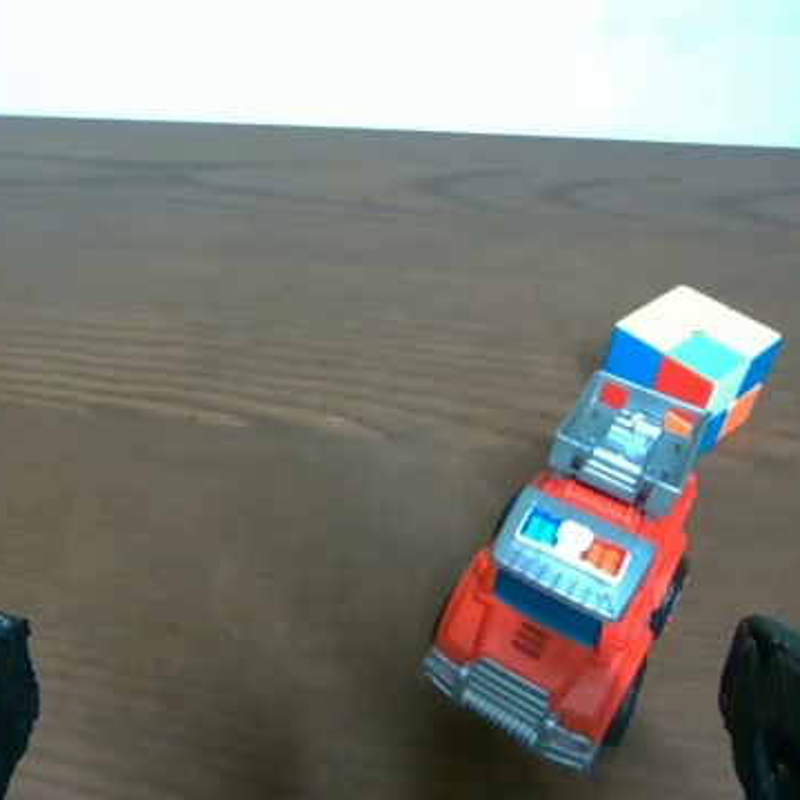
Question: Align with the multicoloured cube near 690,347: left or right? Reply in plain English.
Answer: Looks like right.

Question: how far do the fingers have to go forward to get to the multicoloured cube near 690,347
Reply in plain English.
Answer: Looks like 20.3 centimeters.

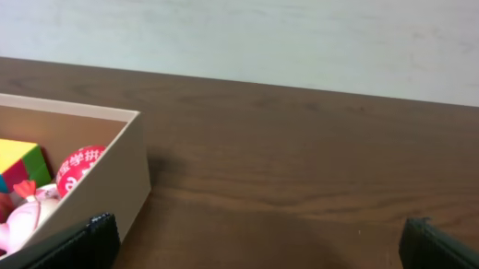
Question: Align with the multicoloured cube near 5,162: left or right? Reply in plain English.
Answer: Looks like left.

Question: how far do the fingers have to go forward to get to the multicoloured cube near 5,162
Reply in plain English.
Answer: Looks like 17.2 centimeters.

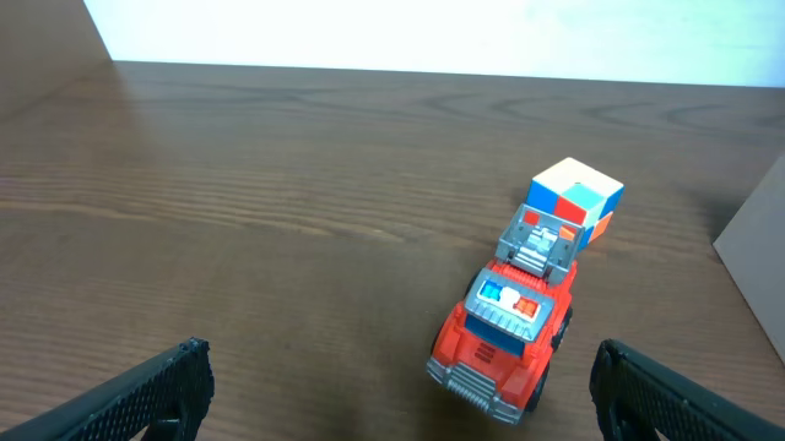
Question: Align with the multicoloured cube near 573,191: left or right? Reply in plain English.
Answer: Looks like right.

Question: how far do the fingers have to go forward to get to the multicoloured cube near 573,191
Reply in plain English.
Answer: Looks like 20.3 centimeters.

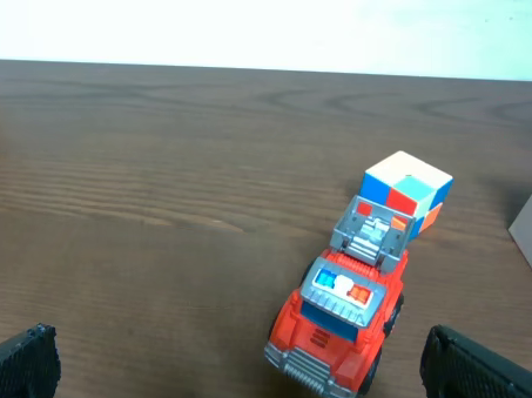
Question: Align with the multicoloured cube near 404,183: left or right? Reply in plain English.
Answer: Looks like right.

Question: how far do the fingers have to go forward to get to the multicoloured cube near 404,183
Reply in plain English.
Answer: Looks like 20.3 centimeters.

